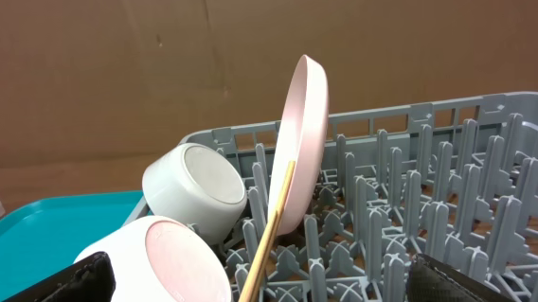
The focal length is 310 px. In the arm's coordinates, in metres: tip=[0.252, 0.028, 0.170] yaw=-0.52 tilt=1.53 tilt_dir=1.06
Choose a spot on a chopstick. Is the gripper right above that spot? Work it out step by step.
Chopstick: at (247, 300)
Spot straight below the gripper: below the picture
Offset right in the picture ≈ -0.023 m
Offset up in the picture ≈ 0.068 m
Picture right, in the arm's axes = (cos(yaw), sin(yaw)) = (cos(-0.52), sin(-0.52)) = (0.868, -0.497)
Picture up, in the arm's axes = (-sin(yaw), cos(yaw)) = (0.497, 0.868)
Move = offset right * picture right + offset up * picture up = -0.023 * (0.868, -0.497) + 0.068 * (0.497, 0.868) = (0.014, 0.070) m
Target = tip + move = (0.252, 0.028) + (0.014, 0.070) = (0.266, 0.098) m
Length of the move = sqrt(0.014^2 + 0.070^2) = 0.071 m
Lined up (within 0.02 m)? 0.071 >= 0.02, so no
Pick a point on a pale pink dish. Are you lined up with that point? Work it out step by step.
Pale pink dish: at (302, 134)
Spot straight below the gripper: below the picture
Offset right in the picture ≈ 0.029 m
Offset up in the picture ≈ 0.142 m
Picture right, in the arm's axes = (cos(yaw), sin(yaw)) = (cos(-0.52), sin(-0.52)) = (0.868, -0.497)
Picture up, in the arm's axes = (-sin(yaw), cos(yaw)) = (0.497, 0.868)
Move = offset right * picture right + offset up * picture up = 0.029 * (0.868, -0.497) + 0.142 * (0.497, 0.868) = (0.096, 0.109) m
Target = tip + move = (0.252, 0.028) + (0.096, 0.109) = (0.348, 0.137) m
Length of the move = sqrt(0.096^2 + 0.109^2) = 0.145 m
Lined up (within 0.02 m)? 0.145 >= 0.02, so no
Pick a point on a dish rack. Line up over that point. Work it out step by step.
Dish rack: at (443, 189)
Spot straight below the gripper: below the picture
Offset right in the picture ≈ 0.188 m
Offset up in the picture ≈ 0.224 m
Picture right, in the arm's axes = (cos(yaw), sin(yaw)) = (cos(-0.52), sin(-0.52)) = (0.868, -0.497)
Picture up, in the arm's axes = (-sin(yaw), cos(yaw)) = (0.497, 0.868)
Move = offset right * picture right + offset up * picture up = 0.188 * (0.868, -0.497) + 0.224 * (0.497, 0.868) = (0.275, 0.101) m
Target = tip + move = (0.252, 0.028) + (0.275, 0.101) = (0.527, 0.129) m
Length of the move = sqrt(0.275^2 + 0.101^2) = 0.293 m
Already lined up (within 0.02 m)? 0.293 >= 0.02, so no
